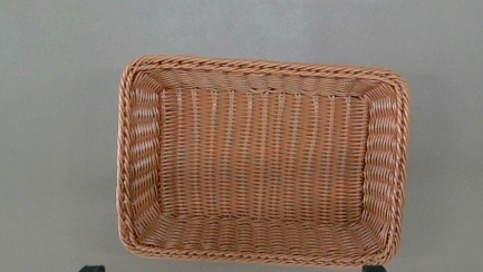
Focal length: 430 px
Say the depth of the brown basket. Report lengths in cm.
56.8
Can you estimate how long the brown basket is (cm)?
33.7
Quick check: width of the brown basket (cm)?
23.7
